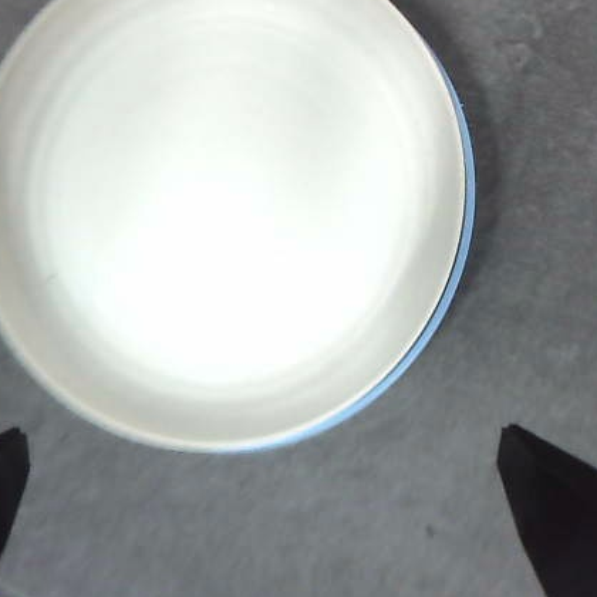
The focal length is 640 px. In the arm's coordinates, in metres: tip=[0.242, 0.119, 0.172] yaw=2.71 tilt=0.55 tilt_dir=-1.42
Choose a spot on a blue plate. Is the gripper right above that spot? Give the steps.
Blue plate: pixel (464, 168)
Going straight down, the gripper lands at: (369, 396)
Error right in the picture ≈ 0.035 m
Error up in the picture ≈ 0.086 m
Picture right, in the arm's axes = (cos(yaw), sin(yaw)) = (cos(2.71), sin(2.71)) = (-0.908, 0.418)
Picture up, in the arm's axes = (-sin(yaw), cos(yaw)) = (-0.418, -0.908)
Move = error right * picture right + error up * picture up = 0.035 * (-0.908, 0.418) + 0.086 * (-0.418, -0.908) = (-0.068, -0.063) m
New position = tip + move = (0.242, 0.119) + (-0.068, -0.063) = (0.174, 0.056) m
Length of the move = sqrt((-0.068)^2 + (-0.063)^2) = 0.093 m
Lined up (within 0.02 m)? 0.093 >= 0.02, so no
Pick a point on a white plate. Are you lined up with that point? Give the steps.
White plate: pixel (216, 189)
Going straight down, the gripper lands at: (369, 396)
Error right in the picture ≈ -0.068 m
Error up in the picture ≈ 0.088 m
Picture right, in the arm's axes = (cos(yaw), sin(yaw)) = (cos(2.71), sin(2.71)) = (-0.908, 0.418)
Picture up, in the arm's axes = (-sin(yaw), cos(yaw)) = (-0.418, -0.908)
Move = error right * picture right + error up * picture up = -0.068 * (-0.908, 0.418) + 0.088 * (-0.418, -0.908) = (0.025, -0.108) m
New position = tip + move = (0.242, 0.119) + (0.025, -0.108) = (0.267, 0.011) m
Length of the move = sqrt(0.025^2 + (-0.108)^2) = 0.111 m
Lined up (within 0.02 m)? 0.111 >= 0.02, so no
